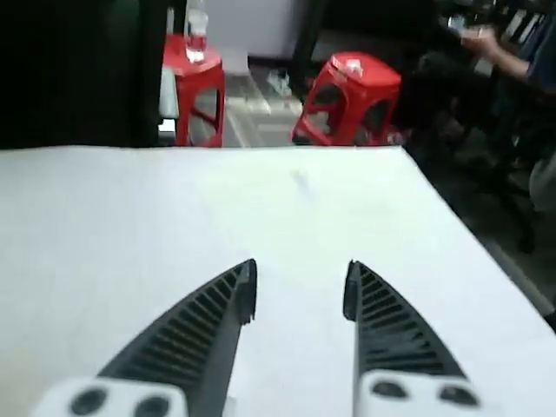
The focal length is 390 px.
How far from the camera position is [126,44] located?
0.553 meters

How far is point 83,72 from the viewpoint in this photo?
55.8 cm

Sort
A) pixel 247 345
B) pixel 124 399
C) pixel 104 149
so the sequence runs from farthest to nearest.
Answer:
1. pixel 104 149
2. pixel 247 345
3. pixel 124 399

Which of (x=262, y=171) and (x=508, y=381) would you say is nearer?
(x=508, y=381)

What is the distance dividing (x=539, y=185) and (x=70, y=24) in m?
1.705

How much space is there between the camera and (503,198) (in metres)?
1.828

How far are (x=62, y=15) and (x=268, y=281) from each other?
41.8 centimetres

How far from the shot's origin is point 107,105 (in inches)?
23.86

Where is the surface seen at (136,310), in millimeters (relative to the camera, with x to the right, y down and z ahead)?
(-127, 87, 334)

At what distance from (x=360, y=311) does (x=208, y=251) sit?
313mm

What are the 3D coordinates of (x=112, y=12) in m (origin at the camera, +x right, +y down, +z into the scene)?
(-0.224, -0.254, 0.508)

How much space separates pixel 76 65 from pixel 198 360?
584 mm

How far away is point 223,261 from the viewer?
1.304 feet

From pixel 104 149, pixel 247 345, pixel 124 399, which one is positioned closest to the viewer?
pixel 124 399

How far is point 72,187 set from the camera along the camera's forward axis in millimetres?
433

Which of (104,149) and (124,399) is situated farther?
(104,149)

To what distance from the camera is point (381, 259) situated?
467 millimetres

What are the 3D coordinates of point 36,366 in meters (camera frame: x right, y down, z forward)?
(-0.180, 0.114, 0.282)

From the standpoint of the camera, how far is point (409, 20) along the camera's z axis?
6.909ft

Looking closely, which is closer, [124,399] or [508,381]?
[124,399]

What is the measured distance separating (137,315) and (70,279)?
0.072m

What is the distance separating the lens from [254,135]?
1.758 meters

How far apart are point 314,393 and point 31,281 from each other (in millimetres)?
257
